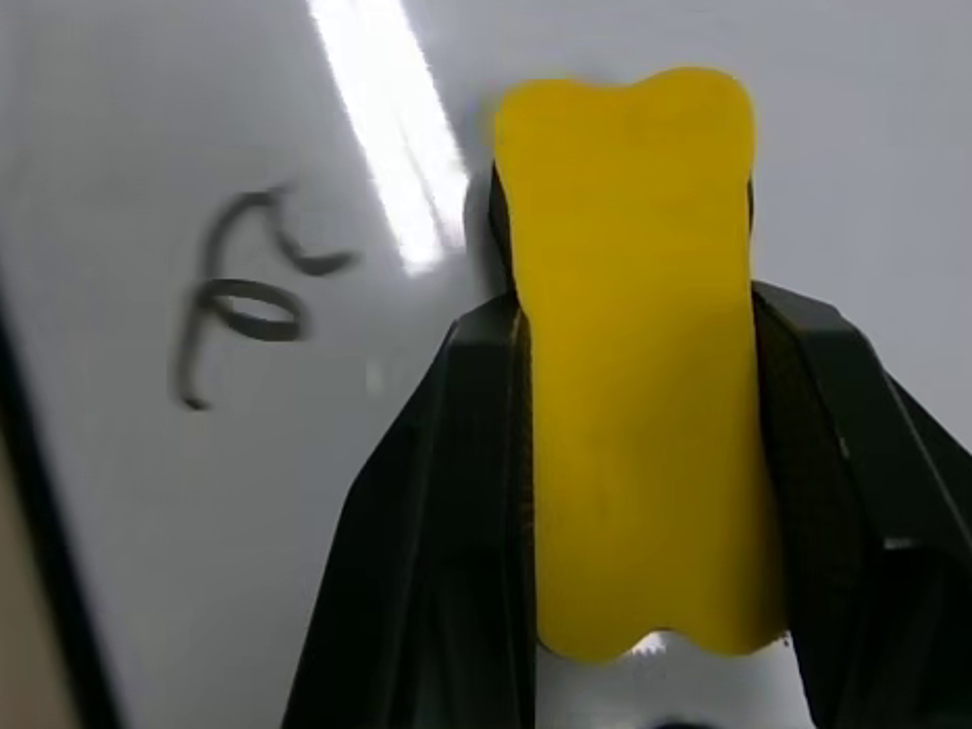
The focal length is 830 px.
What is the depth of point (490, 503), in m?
0.06
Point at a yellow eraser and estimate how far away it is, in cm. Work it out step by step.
Position in the image: (633, 353)
Opposite edges: (621, 86), (655, 629)
Apparent size = √((655 − 621)² + (629 − 86)²) = 544 px
Real size ≈ 6.1 cm
Distance from the camera = focal length × real size ÷ apparent size = 830 × 6.1 ÷ 544 = 9.3 cm
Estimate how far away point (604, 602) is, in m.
0.08
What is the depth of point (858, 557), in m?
0.06
